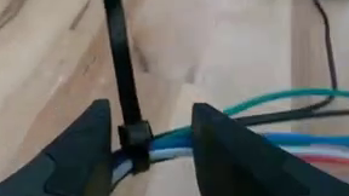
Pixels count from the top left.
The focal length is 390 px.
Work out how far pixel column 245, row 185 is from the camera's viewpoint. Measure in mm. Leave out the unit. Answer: 77
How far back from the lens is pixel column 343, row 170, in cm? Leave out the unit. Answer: 16.6
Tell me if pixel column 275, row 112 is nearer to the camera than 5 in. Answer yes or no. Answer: no
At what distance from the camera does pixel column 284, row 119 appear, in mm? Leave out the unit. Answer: 182
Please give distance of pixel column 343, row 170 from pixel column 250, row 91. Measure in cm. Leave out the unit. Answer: 5.1
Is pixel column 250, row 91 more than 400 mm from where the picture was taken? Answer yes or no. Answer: no
